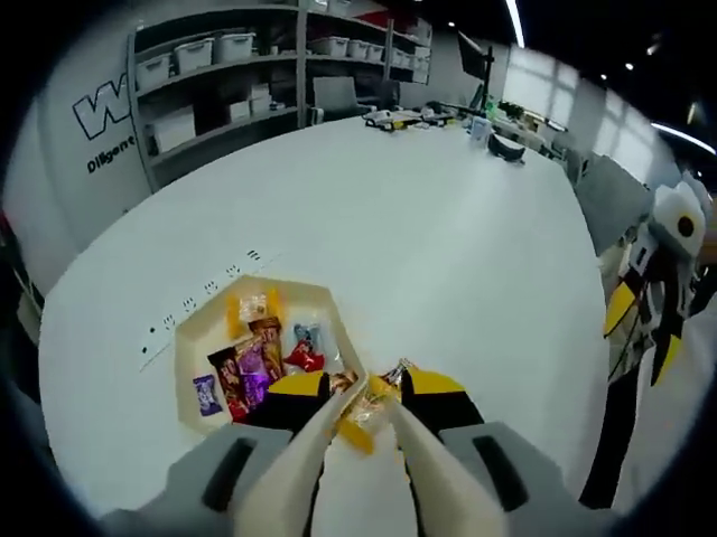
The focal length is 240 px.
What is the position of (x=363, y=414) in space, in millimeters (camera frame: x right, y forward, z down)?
(0, 180, 129)

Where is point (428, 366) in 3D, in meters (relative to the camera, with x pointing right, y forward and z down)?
(0.071, 0.233, 0.106)

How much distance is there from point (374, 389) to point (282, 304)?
5.62 inches

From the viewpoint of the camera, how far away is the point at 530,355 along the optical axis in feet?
0.769

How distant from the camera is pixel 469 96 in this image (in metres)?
3.163

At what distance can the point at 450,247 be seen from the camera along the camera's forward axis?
36.9 cm

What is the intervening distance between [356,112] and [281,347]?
2.528 metres

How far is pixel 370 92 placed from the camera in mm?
2750

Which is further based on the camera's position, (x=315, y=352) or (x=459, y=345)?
(x=459, y=345)

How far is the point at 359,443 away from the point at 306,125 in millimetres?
2424

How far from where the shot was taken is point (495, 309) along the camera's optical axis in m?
0.286

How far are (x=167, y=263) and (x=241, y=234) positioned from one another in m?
0.157

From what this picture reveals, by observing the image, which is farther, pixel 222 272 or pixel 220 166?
pixel 220 166

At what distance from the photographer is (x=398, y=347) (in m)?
0.249

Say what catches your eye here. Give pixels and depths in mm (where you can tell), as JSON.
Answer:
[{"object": "round white matte table", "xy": [427, 224], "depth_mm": 410}, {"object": "grey metal shelving", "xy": [224, 78]}]

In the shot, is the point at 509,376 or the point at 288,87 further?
the point at 288,87

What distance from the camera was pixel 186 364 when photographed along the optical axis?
193mm

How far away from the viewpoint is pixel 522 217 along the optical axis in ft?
1.523
